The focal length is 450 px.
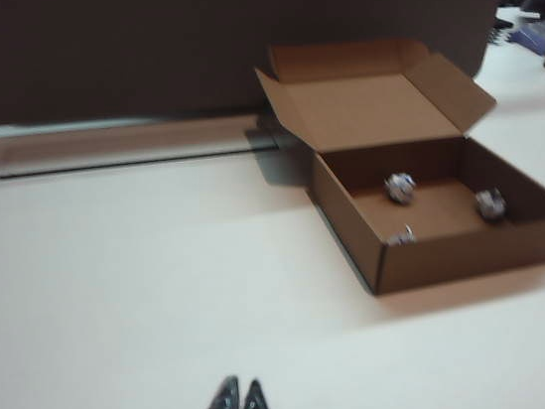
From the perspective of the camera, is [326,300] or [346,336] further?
[326,300]

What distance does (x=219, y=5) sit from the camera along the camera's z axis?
2.185 ft

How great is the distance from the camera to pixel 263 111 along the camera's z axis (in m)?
0.785

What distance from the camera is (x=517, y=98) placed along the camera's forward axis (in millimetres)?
836

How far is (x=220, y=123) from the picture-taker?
748mm

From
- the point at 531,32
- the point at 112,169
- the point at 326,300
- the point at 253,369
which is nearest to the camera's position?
the point at 253,369

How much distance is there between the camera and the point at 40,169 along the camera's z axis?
0.623m

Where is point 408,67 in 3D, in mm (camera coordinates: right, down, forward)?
(213, -215, 706)

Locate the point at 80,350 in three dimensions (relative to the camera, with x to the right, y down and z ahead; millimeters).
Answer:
(-155, 119, 369)

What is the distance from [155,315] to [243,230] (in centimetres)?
14.2

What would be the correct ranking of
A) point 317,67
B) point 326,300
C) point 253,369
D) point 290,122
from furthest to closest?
point 317,67 > point 290,122 > point 326,300 > point 253,369

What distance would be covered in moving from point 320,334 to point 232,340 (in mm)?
74

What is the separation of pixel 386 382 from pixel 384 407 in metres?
0.021

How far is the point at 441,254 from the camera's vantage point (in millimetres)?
401

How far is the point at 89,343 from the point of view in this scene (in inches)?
14.75

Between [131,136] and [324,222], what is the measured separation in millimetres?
360

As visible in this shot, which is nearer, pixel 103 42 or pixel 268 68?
pixel 103 42

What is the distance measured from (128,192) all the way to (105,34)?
0.244m

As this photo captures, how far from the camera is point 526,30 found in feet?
3.696

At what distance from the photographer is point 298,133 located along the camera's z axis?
530mm

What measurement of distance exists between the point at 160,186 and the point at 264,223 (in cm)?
16.0

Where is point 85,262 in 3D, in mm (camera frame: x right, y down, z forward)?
(-188, 59, 461)

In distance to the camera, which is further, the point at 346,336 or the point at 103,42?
the point at 103,42
